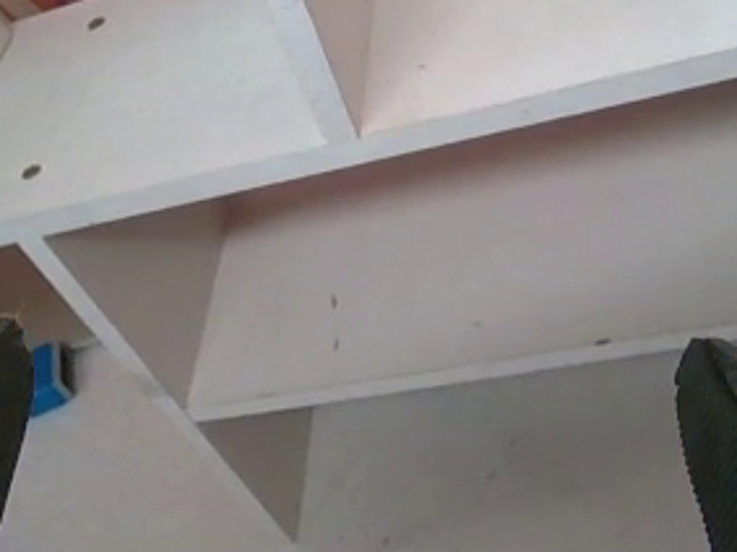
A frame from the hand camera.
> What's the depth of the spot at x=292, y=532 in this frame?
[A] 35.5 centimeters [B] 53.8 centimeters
B
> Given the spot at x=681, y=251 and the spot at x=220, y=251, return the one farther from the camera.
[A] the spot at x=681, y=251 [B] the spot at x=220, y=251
B
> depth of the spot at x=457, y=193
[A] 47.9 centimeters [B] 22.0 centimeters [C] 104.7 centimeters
A
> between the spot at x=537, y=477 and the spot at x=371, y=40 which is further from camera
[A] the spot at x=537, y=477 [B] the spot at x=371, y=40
A
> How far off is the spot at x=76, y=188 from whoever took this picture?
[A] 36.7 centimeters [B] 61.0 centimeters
A
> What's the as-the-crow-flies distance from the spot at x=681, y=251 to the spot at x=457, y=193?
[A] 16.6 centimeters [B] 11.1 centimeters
B
